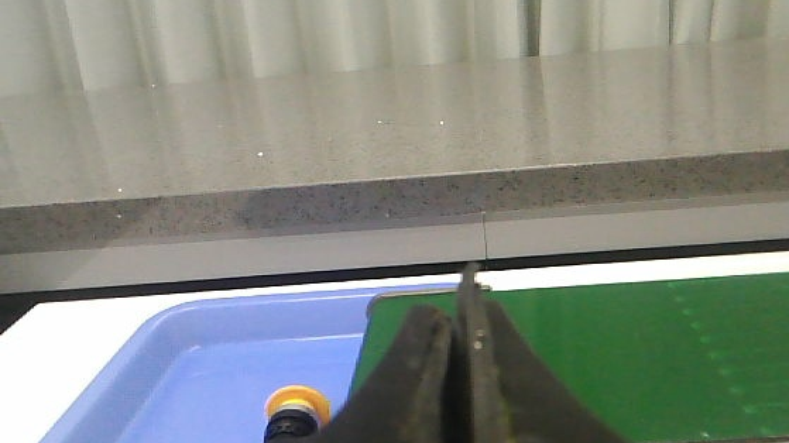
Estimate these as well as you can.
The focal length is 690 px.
Query: Turning the image 90 degrees counterclockwise, in which half would the green belt at 679,354 land, bottom or top?
[A] top [B] bottom
Result: [A]
Query: Which horizontal direction in the image must a gripper holding the button at 294,397 go to deliver it to the green belt at 679,354, left or right?
[A] left [B] right
Result: [B]
